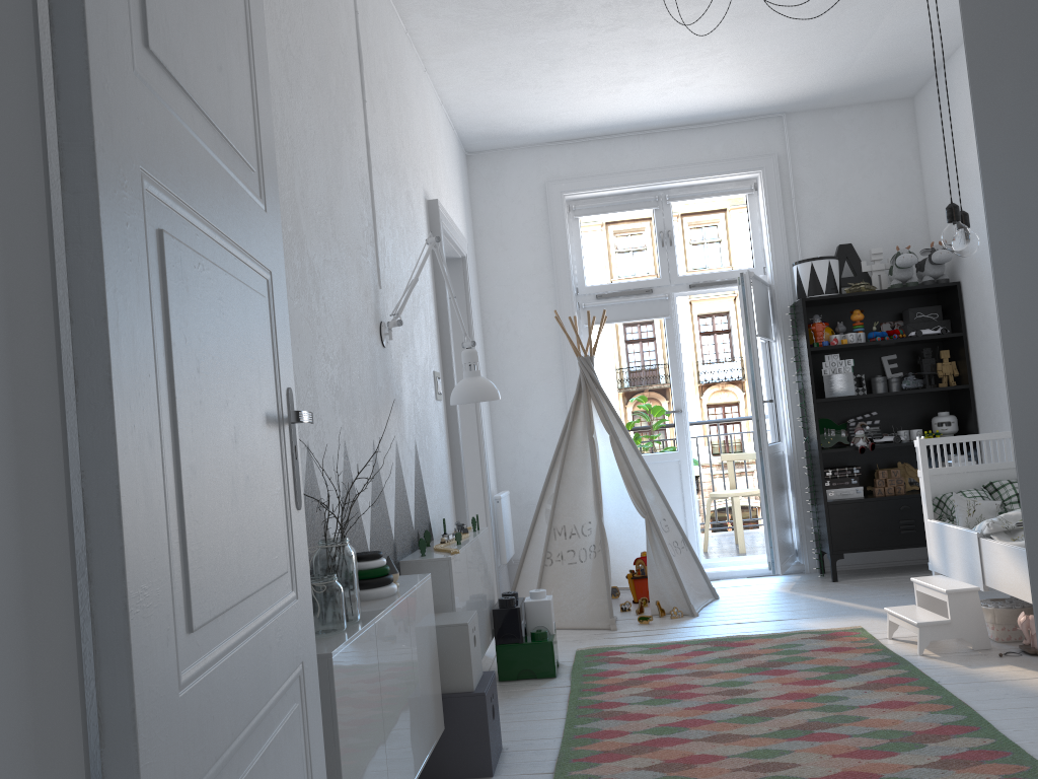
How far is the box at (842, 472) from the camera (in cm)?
545.1
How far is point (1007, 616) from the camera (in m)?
3.633
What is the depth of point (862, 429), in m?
5.497
